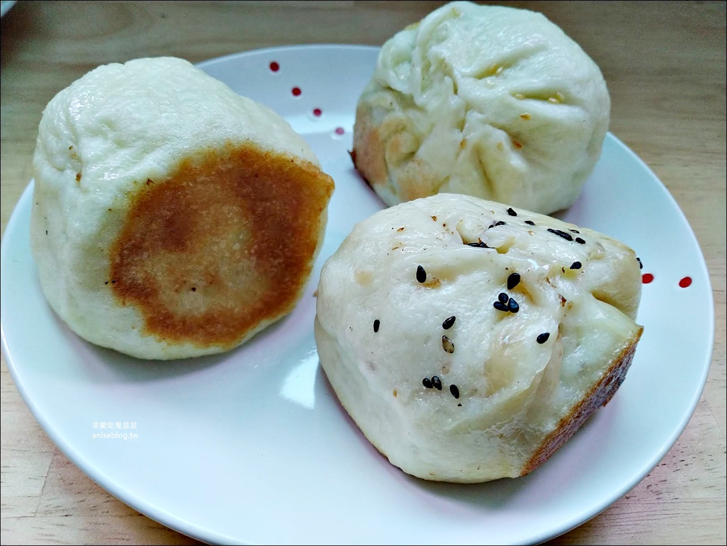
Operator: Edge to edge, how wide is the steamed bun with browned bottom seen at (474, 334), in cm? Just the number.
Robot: 6.5
